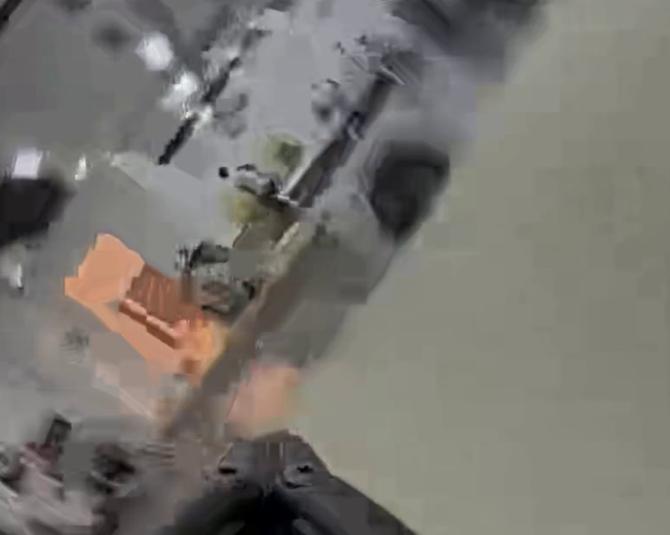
Seen from the camera, point <409, 97> lies at a depth of 1.65 meters.
Measured point to point, point <517, 226> and point <619, 296> are 0.29 meters apart.
Of point <619, 296> and point <442, 439>, the one farther from the camera is point <442, 439>.
Point <517, 226> is at a depth of 0.78 meters.
From where the picture was taken, point <538, 122> is about 0.91 meters away.
From the camera's viewpoint, the farther of point <573, 380> and point <587, 38> is point <587, 38>.
